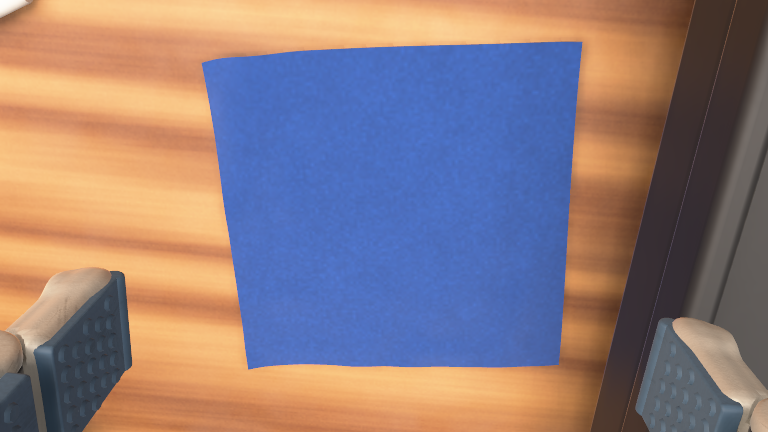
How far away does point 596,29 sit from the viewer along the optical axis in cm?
30.6

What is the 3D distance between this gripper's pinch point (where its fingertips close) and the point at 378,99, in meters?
0.201

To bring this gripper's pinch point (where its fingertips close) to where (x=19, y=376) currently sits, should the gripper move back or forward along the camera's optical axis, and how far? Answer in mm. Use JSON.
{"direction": "back", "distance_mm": 37}

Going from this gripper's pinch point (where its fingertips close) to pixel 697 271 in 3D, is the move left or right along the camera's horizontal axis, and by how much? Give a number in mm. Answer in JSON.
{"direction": "right", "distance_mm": 116}

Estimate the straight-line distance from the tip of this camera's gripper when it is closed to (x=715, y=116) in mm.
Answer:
171

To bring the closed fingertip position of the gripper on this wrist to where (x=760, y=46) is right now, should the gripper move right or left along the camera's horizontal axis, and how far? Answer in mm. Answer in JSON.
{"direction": "right", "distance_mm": 122}

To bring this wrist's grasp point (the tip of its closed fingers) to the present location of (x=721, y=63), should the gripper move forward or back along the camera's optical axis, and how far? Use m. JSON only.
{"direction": "forward", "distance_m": 0.104}

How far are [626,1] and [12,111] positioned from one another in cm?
30.0

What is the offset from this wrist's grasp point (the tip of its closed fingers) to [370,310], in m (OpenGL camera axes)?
(-0.008, -0.027, -0.229)

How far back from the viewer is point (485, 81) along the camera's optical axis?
0.316 metres

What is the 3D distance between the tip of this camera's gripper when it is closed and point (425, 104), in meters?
0.201

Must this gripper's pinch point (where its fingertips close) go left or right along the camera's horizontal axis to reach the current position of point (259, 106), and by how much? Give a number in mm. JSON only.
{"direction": "left", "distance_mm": 61}

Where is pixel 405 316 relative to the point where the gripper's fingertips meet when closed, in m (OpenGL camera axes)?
(0.011, -0.030, -0.230)

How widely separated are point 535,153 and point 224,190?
0.519 ft

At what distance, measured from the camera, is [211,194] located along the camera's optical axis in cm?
34.5

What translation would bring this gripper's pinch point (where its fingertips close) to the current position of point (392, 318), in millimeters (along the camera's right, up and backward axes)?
(4, -31, -231)

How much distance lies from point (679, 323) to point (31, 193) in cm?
32.9

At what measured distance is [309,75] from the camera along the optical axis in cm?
31.8

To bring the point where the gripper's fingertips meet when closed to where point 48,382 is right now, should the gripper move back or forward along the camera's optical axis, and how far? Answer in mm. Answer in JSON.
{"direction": "back", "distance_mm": 28}

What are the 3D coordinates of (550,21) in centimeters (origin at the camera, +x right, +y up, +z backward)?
(7.6, 8.9, -30.5)
